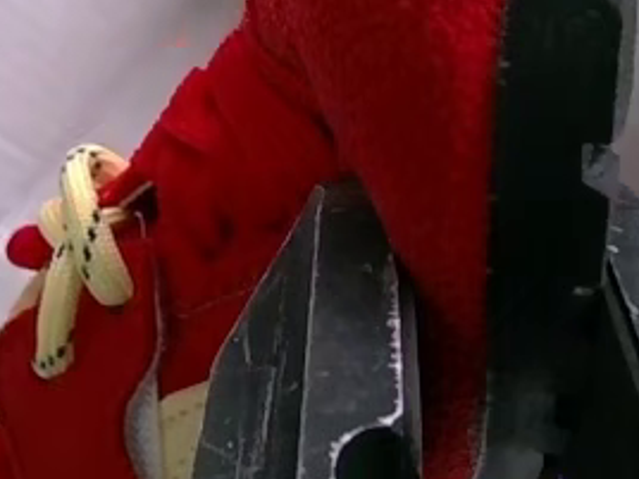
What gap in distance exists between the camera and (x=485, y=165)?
0.216ft

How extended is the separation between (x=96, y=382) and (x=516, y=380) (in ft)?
0.24

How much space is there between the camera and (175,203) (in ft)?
0.41

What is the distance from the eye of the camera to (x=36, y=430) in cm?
13.7

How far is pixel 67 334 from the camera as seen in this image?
132 mm

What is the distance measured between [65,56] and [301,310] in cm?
17.4

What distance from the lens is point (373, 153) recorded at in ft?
0.24

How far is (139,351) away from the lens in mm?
126

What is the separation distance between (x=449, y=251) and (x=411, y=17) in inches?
0.68

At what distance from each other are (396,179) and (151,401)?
0.216ft

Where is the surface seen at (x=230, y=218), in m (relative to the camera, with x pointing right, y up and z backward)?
(-0.011, 0.003, -0.118)

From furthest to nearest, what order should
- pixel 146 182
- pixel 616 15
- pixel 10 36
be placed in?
pixel 10 36 → pixel 146 182 → pixel 616 15

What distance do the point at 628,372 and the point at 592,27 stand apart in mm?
24

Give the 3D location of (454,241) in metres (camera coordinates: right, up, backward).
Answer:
(0.010, 0.000, -0.069)

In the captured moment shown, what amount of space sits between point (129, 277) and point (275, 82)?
35 mm

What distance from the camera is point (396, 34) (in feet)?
0.23

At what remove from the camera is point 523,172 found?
2.57 inches

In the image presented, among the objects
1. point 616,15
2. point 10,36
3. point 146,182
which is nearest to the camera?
point 616,15

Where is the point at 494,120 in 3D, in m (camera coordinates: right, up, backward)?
(0.012, 0.008, -0.065)

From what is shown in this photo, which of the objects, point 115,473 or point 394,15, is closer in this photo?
point 394,15

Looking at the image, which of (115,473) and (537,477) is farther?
(115,473)

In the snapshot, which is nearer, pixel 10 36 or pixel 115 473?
pixel 115 473

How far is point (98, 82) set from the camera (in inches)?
9.43
